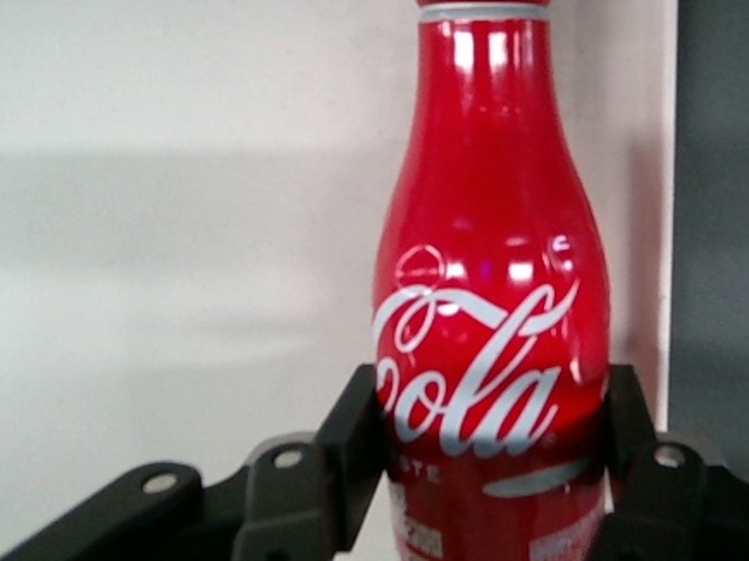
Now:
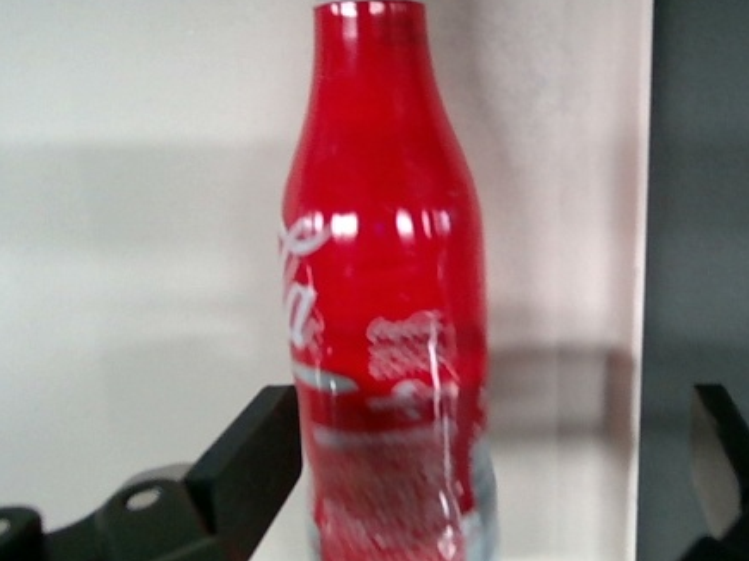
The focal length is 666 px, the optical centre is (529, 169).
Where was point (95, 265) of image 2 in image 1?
[56, 293]
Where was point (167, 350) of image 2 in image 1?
[137, 387]
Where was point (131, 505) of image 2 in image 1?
on the gripper
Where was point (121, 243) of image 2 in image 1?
[84, 268]
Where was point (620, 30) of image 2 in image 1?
[640, 25]
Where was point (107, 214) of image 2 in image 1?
[69, 236]
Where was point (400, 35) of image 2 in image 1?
moved
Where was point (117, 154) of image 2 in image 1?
[79, 168]
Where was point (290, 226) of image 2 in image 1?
moved
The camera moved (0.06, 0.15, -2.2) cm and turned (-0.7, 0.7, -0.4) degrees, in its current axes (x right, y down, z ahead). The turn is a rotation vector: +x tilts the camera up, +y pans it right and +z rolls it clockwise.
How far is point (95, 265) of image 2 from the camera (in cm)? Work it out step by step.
Match in image 1: (56, 293)
Lens distortion: small
Corrected for the turn = (56, 293) rotated by (0.7, -0.7, 0.4) degrees = (44, 282)
Shift in x = 44 - 95 = -51 px
Pixels from centre = 44 - 529 = -485 px
Depth = (focal length * move right - pixels from centre * move ahead) / shift = (666 * 0.06 - (-485) * (-2.2)) / (-51) = (39.96 - 1067) / (-51) = -1027.04 / (-51) = 20.1 cm
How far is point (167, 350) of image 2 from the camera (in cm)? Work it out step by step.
Match in image 1: (137, 387)
Lens distortion: small
Corrected for the turn = (137, 387) rotated by (0.7, -0.7, 0.4) degrees = (126, 377)
Shift in x = 126 - 167 = -41 px
Pixels from centre = 126 - 529 = -403 px
Depth = (focal length * move right - pixels from centre * move ahead) / shift = (666 * 0.06 - (-403) * (-2.2)) / (-41) = (39.96 - 886.6) / (-41) = -846.64 / (-41) = 20.6 cm
